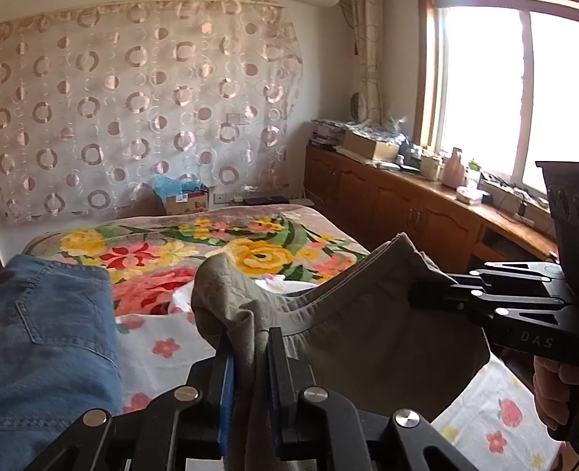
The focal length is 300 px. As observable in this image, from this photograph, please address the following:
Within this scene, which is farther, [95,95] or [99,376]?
[95,95]

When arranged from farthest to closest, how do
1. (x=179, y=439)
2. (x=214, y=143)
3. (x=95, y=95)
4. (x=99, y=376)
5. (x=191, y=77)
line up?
(x=214, y=143), (x=191, y=77), (x=95, y=95), (x=99, y=376), (x=179, y=439)

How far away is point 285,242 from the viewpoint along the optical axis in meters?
1.188

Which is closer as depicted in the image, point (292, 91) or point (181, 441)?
point (181, 441)

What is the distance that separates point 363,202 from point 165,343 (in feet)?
5.335

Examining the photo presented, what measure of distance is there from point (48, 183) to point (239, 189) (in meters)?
1.297

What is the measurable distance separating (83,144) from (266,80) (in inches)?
48.55

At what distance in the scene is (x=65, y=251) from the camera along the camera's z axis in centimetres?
89.1

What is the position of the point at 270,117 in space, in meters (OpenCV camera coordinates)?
(-0.109, -0.812, 1.951)

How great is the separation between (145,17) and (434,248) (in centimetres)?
208.4

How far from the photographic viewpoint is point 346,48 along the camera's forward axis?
198.1cm

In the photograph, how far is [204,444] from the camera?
0.185 ft

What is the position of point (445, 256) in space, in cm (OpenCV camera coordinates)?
(77.6, 8.3, 134.6)

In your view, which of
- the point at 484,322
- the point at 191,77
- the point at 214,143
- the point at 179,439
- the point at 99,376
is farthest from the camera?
the point at 214,143

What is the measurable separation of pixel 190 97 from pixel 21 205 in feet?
4.252

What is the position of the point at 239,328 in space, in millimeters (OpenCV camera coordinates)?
(-17, 33, 102)

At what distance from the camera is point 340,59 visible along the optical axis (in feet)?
6.574

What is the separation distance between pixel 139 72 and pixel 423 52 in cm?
175.1

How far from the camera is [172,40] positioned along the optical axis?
4.763 feet

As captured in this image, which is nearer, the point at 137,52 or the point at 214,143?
the point at 137,52

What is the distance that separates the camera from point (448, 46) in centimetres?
147.2

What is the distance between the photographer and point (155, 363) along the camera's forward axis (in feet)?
0.944

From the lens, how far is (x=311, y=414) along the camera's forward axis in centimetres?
6.7
